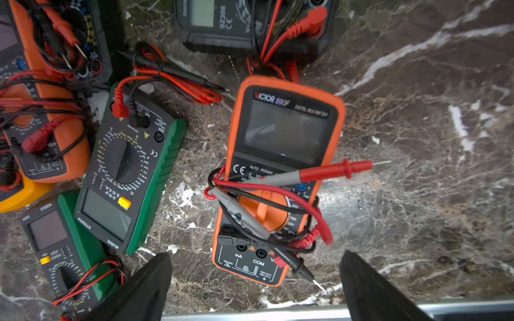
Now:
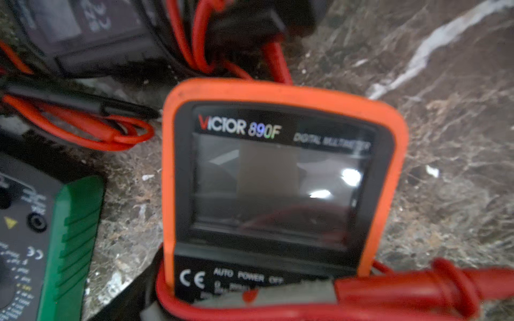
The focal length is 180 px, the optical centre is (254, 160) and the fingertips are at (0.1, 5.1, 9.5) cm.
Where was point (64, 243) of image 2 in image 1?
[167, 151]
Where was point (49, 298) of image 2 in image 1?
[153, 181]
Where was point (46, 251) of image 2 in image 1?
[159, 153]
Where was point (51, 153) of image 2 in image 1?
[164, 105]
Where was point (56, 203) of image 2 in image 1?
[169, 128]
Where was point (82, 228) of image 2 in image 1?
[175, 147]
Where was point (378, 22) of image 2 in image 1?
[347, 51]
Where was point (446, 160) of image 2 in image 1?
[384, 134]
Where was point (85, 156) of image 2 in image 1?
[179, 110]
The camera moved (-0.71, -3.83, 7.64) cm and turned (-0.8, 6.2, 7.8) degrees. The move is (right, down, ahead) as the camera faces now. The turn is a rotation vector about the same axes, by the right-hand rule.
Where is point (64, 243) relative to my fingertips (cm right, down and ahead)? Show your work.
Match in image 1: (167, 151)
Lens distortion: small
Without the rotation = (167, 151) rotated by (0.8, -6.2, -7.8) degrees = (141, 162)
Shift in y = 162 - 243 = -81 px
Pixels from centre = 162 - 160 = 2 px
Depth = (focal length · move down - pixels from centre · move ahead) / shift = (180 · (-3.83) - 2 · 7.64) / (-81) = (-689.4 - 15.28) / (-81) = -704.68 / (-81) = 8.7 cm
Right of the camera ≈ -9.2 cm
Down from the camera ≈ 3.7 cm
From the fingertips = (right, down, depth) - fingertips = (-9.2, 3.7, 8.7) - (0.1, 5.1, 9.5) = (-9.3, -1.4, -0.8) cm
Between the fingers? no
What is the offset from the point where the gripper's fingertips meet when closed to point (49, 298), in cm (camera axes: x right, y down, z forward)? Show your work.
Match in image 1: (153, 181)
Lens distortion: small
Without the rotation = (153, 181) rotated by (0.8, -6.2, -7.8) degrees = (130, 196)
Shift in y = 196 - 298 = -102 px
Pixels from centre = 196 - 160 = 36 px
Depth = (focal length · move down - pixels from centre · move ahead) / shift = (180 · (-3.83) - 36 · 7.64) / (-102) = (-689.4 - 275.04) / (-102) = -964.44 / (-102) = 9.5 cm
Right of the camera ≈ -10.9 cm
Down from the camera ≈ 6.8 cm
From the fingertips = (right, down, depth) - fingertips = (-10.9, 6.8, 9.5) - (0.1, 5.1, 9.5) = (-11.0, 1.7, 0.0) cm
Between the fingers? no
